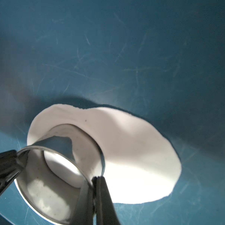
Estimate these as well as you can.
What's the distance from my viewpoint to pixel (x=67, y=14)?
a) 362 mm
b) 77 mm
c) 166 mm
b) 77 mm
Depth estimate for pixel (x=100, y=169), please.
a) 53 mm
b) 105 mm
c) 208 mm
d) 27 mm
b) 105 mm
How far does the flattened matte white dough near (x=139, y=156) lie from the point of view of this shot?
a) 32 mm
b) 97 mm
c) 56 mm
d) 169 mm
b) 97 mm
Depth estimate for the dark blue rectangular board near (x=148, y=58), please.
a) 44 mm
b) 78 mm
b) 78 mm
